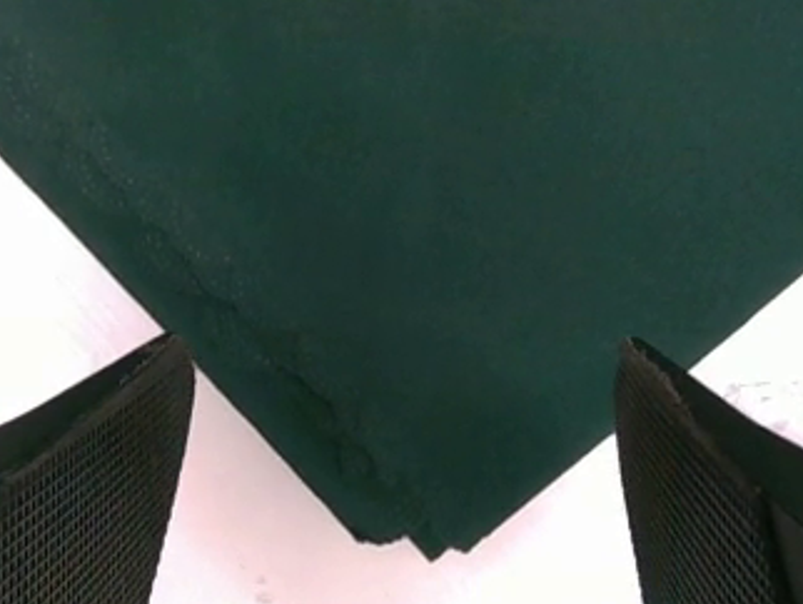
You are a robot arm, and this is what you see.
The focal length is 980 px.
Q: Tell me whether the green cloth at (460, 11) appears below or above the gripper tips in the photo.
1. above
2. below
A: 1
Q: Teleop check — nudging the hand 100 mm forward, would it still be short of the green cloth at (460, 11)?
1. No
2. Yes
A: 2
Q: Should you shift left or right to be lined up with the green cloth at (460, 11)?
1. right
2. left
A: 1
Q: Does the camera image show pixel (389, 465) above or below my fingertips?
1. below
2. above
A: 1
